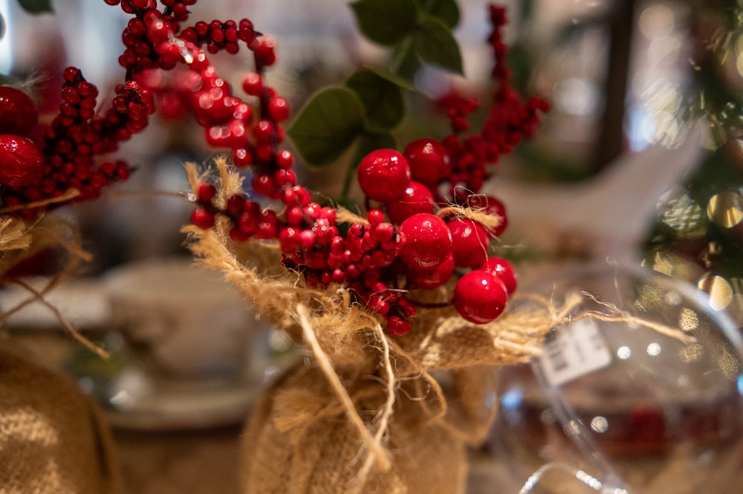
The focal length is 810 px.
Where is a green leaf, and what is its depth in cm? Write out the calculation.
Position in the image: (328, 125)
Edge pixels: (302, 157), (353, 91)
Size in pixels = √((353 − 302)² + (157 − 91)²) = 83 px
Real size ≈ 3.0 cm
Distance = focal length × real size / size in pixels = 810 × 3.0 / 83 = 29.3 cm
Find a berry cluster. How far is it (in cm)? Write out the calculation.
Position in the image: (495, 125)
Edge pixels: (462, 203), (504, 8)
Size in pixels = √((504 − 462)² + (203 − 8)²) = 199 px
Real size ≈ 7.4 cm
Distance = focal length × real size / size in pixels = 810 × 7.4 / 199 = 30.1 cm
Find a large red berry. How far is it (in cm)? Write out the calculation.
Position in the image: (479, 296)
Edge pixels: (454, 287), (505, 306)
Size in pixels = √((505 − 454)² + (306 − 287)²) = 54 px
Real size ≈ 1.7 cm
Distance = focal length × real size / size in pixels = 810 × 1.7 / 54 = 25.5 cm
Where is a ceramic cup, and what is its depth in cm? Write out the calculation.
Position in the image: (181, 319)
Edge pixels: (107, 275), (248, 357)
Size in pixels = √((248 − 107)² + (357 − 275)²) = 163 px
Real size ≈ 8.7 cm
Distance = focal length × real size / size in pixels = 810 × 8.7 / 163 = 43.2 cm
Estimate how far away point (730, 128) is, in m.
0.471
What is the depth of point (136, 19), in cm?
25.9
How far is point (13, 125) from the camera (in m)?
0.278
